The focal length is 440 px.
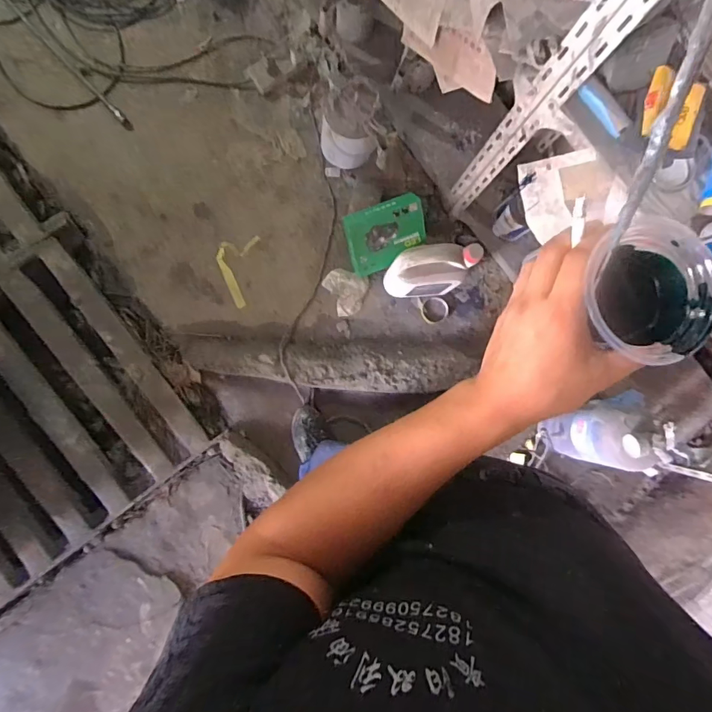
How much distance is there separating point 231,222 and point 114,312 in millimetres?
448

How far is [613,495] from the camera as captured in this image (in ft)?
4.609

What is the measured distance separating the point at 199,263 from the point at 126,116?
0.509 metres

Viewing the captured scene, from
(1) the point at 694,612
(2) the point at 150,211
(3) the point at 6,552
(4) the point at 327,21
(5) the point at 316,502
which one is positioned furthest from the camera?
(2) the point at 150,211

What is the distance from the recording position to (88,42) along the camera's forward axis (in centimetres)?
137.4

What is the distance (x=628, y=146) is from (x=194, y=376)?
119.0cm

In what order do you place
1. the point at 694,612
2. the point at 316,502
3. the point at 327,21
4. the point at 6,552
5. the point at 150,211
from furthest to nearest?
the point at 150,211 > the point at 327,21 > the point at 6,552 > the point at 694,612 > the point at 316,502

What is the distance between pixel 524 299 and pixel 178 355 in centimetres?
119.5

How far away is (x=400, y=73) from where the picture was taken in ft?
3.992

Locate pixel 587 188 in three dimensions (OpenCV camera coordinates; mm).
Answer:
(456, -331, 866)

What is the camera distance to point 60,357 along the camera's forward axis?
4.010ft

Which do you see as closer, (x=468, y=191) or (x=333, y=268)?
(x=468, y=191)

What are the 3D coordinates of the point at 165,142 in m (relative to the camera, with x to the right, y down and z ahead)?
(-0.607, -0.682, 1.399)

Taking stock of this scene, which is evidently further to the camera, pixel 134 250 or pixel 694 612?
pixel 134 250

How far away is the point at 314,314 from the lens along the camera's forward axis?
1.371 metres

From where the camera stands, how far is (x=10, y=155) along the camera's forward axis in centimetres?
133.3

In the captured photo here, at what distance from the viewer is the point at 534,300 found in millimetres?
304

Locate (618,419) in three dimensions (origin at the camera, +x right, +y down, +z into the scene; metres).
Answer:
(0.636, 0.154, 1.063)

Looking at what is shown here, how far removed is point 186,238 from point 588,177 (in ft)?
3.721

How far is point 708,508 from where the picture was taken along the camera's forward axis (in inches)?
50.52

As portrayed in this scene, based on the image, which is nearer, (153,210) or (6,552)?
(6,552)

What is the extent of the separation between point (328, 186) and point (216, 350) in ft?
2.068

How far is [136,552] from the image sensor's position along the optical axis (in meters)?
1.243
